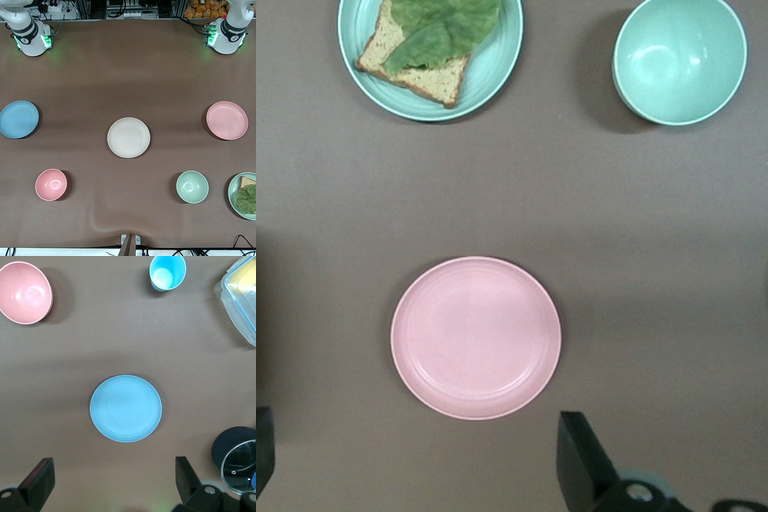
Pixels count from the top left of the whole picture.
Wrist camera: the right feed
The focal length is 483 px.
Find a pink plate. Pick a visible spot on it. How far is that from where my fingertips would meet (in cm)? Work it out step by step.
Where the fingertips would meet: pixel (417, 437), depth ≈ 16.4 cm
Pink plate: pixel (476, 338), depth ≈ 58.2 cm
Forward = object depth - fingertip depth = 58.2 - 16.4 = 41.8 cm
Right of the fingertips ≈ 4.5 cm
Down from the fingertips ≈ 3.8 cm
Total distance = √(forward² + right² + down²) = √(41.8² + 4.5² + 3.8²) = 42.2 cm
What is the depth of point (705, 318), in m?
0.580
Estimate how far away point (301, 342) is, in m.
0.592
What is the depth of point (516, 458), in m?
0.610
